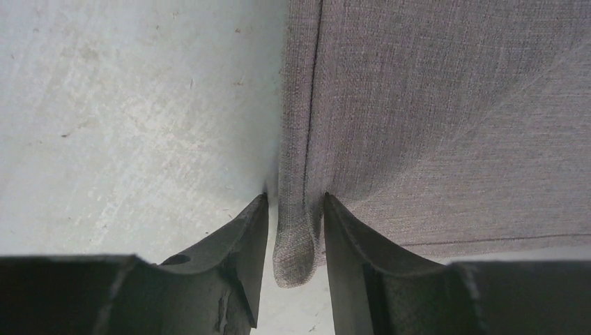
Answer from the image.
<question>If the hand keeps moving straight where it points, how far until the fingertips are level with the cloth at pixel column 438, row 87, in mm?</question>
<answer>approximately 30 millimetres</answer>
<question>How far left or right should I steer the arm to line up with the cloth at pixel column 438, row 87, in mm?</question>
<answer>right: 64 millimetres</answer>
